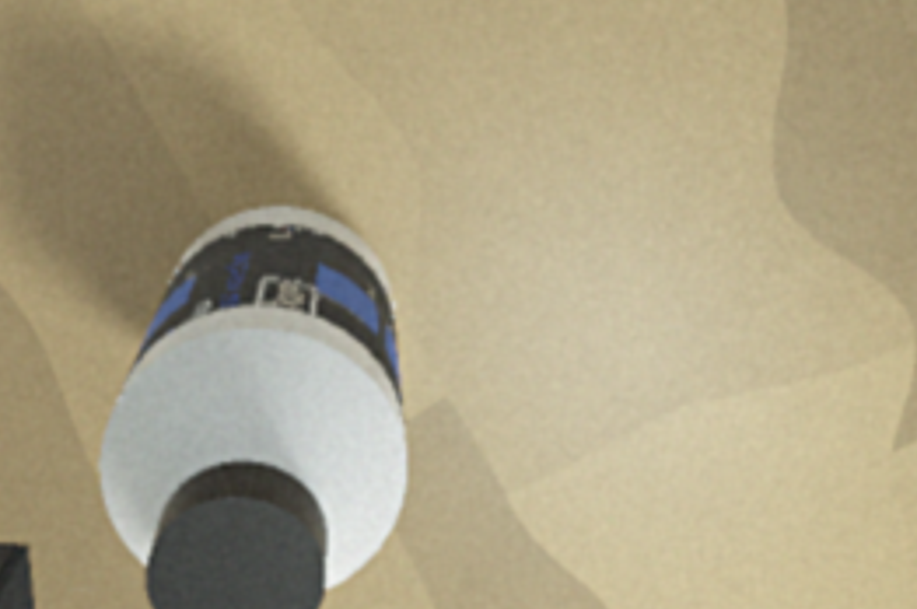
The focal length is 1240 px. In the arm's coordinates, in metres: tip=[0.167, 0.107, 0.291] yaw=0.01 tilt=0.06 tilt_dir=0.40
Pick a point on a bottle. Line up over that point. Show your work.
Bottle: at (260, 432)
Spot straight below the gripper: (399, 100)
Offset right in the image ≈ -0.028 m
Offset up in the image ≈ -0.040 m
Image right, in the arm's axes = (cos(yaw), sin(yaw)) = (cos(0.01), sin(0.01)) = (1.000, 0.010)
Image up, in the arm's axes = (-sin(yaw), cos(yaw)) = (-0.010, 1.000)
Move = offset right * image right + offset up * image up = -0.028 * (1.000, 0.010) + (-0.040) * (-0.010, 1.000) = (-0.028, -0.040) m
Goal = tip + move = (0.167, 0.107) + (-0.028, -0.040) = (0.139, 0.067) m
Distance to move = sqrt((-0.028)^2 + (-0.040)^2) = 0.049 m
Lined up already (within 0.02 m)? 0.049 >= 0.02, so no
